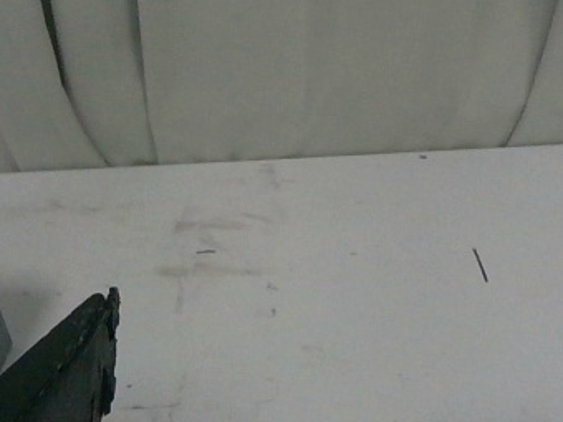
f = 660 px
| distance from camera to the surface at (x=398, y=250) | 52 cm |
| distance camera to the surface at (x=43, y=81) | 54 cm |
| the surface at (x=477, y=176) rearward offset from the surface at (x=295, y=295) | 11 cm |
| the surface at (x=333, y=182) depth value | 59 cm |
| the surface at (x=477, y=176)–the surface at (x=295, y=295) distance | 22 cm |
